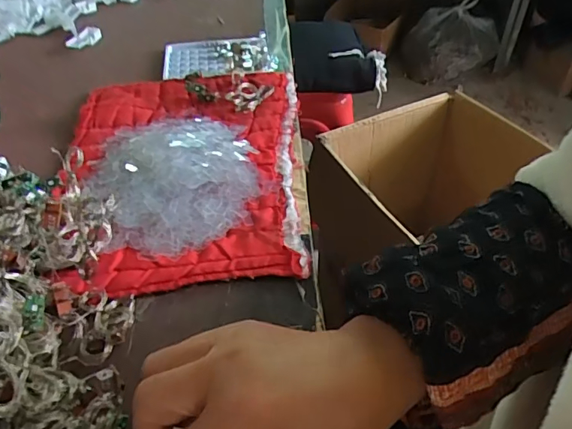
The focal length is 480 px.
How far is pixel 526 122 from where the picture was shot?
5.927 ft

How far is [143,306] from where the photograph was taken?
1.149 ft

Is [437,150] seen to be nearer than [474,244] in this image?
No

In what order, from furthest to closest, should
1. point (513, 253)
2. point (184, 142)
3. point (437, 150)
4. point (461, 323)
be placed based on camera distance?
1. point (437, 150)
2. point (184, 142)
3. point (513, 253)
4. point (461, 323)

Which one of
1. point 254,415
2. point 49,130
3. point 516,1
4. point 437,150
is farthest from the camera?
point 516,1

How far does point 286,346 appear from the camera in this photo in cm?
23.6

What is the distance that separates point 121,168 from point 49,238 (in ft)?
0.360

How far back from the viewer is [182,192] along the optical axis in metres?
0.414

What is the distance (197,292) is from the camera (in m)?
0.356

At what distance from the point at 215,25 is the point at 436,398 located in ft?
2.124

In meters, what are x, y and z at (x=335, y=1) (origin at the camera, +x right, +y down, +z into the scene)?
(0.260, -1.127, 2.562)

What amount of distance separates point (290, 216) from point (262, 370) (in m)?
0.207

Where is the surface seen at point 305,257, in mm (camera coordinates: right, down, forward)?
(15, 33, 371)

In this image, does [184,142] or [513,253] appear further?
[184,142]

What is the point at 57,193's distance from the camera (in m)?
0.428

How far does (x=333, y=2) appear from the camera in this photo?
8.291 ft

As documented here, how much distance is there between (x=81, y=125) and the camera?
50.2 centimetres

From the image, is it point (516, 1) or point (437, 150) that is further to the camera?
point (516, 1)

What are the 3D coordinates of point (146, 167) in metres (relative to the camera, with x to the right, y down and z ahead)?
(-0.123, -0.041, 0.426)

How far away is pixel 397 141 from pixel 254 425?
832 mm

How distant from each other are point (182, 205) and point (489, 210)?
0.778 ft

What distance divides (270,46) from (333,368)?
504mm

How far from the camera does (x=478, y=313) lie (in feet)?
0.800
